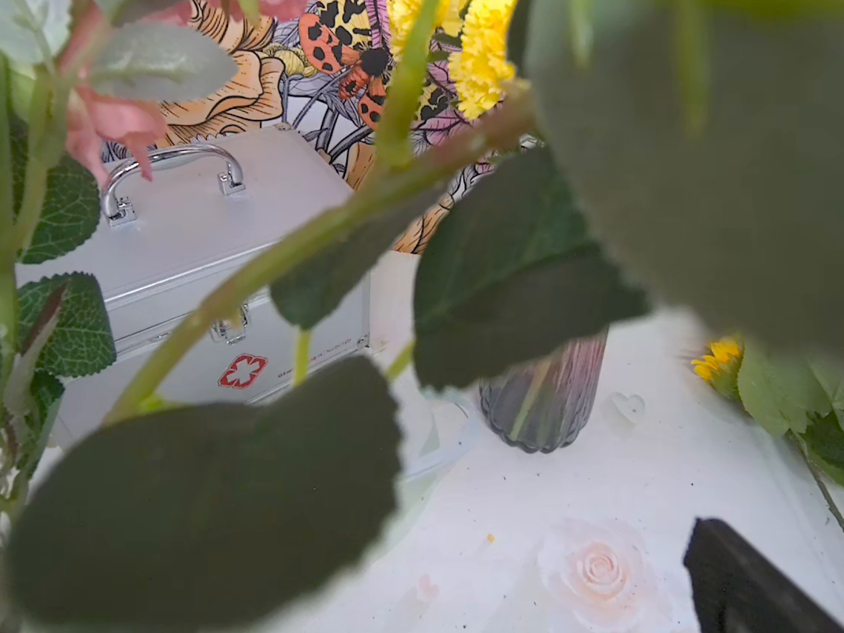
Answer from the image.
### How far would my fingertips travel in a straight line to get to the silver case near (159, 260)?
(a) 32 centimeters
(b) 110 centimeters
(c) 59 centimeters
(a)

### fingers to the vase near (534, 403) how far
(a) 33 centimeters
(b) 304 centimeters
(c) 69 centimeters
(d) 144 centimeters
(a)

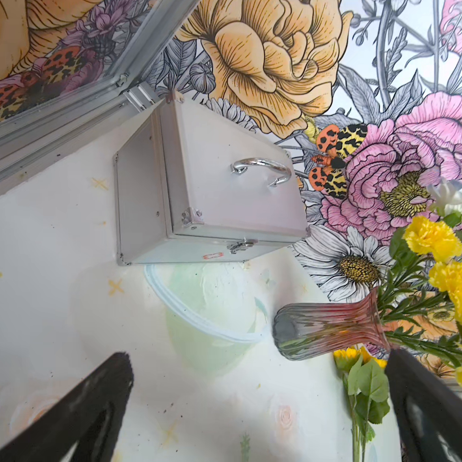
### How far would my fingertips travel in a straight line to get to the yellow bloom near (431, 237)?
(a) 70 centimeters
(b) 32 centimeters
(b)

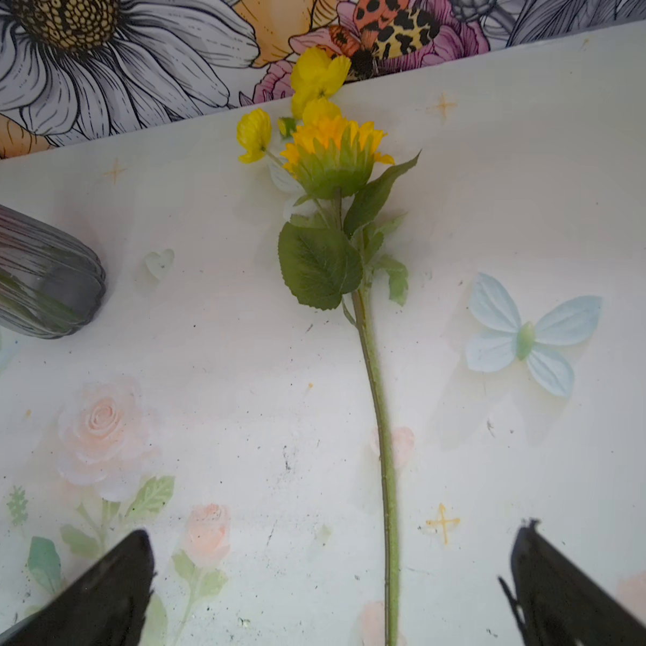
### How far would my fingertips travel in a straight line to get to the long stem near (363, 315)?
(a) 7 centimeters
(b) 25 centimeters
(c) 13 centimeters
(b)

